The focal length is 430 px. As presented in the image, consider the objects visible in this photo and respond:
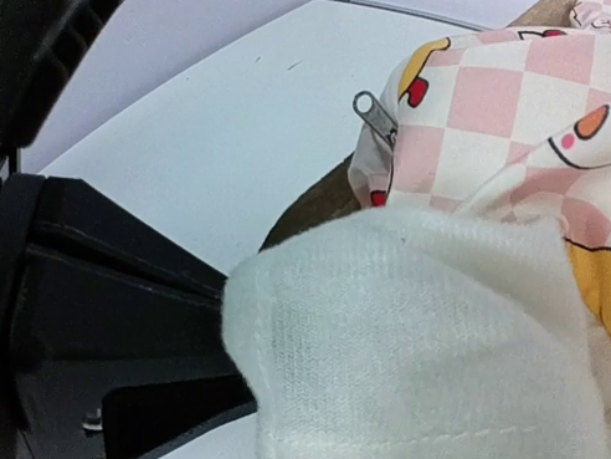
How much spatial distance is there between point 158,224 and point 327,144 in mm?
162

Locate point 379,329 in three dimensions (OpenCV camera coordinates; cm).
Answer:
(1.1, 1.5, 6.3)

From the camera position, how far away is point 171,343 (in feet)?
0.243

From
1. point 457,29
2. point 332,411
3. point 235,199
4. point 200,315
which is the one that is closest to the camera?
point 332,411

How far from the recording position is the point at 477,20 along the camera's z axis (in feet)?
1.688

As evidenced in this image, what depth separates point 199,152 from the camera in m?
0.409

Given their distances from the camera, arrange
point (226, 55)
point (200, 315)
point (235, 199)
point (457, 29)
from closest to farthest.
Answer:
point (200, 315) < point (235, 199) < point (457, 29) < point (226, 55)

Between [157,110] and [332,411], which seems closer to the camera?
[332,411]

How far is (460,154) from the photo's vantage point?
0.325 ft

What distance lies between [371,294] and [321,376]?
15 mm

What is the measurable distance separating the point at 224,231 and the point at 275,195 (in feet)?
0.165

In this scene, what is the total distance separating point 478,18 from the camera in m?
0.511

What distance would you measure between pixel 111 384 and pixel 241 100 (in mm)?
430

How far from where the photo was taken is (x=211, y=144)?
41.2cm

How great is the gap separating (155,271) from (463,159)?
0.075 m

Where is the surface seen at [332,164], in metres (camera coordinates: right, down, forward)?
(0.022, -0.054, 0.353)

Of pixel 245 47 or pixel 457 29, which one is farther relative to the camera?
pixel 245 47

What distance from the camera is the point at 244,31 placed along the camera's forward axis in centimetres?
60.8

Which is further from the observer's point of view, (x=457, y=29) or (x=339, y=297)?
(x=457, y=29)

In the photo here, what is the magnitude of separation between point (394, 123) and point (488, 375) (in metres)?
0.073

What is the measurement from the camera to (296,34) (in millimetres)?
557

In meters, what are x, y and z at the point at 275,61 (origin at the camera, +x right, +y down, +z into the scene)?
(-0.038, -0.211, 0.510)

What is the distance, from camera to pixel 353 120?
1.276 ft
